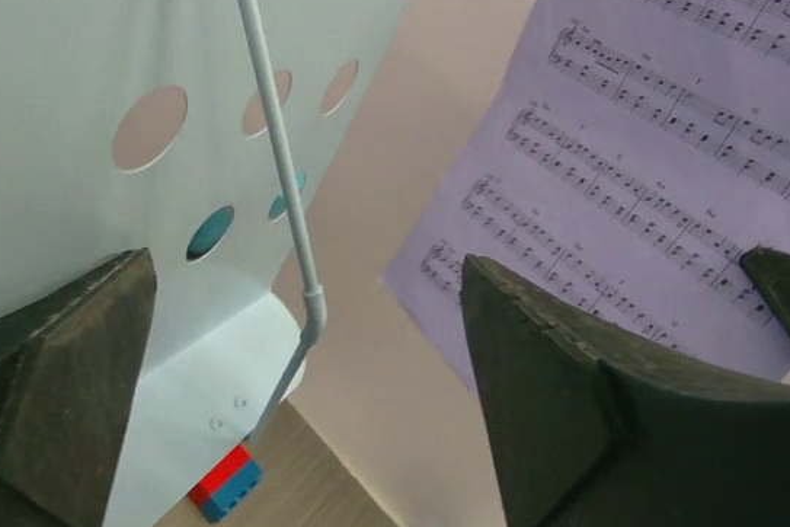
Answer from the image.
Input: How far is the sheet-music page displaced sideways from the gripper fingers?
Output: Right 7.5 inches.
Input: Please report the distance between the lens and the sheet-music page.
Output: Approx. 11.7 inches.
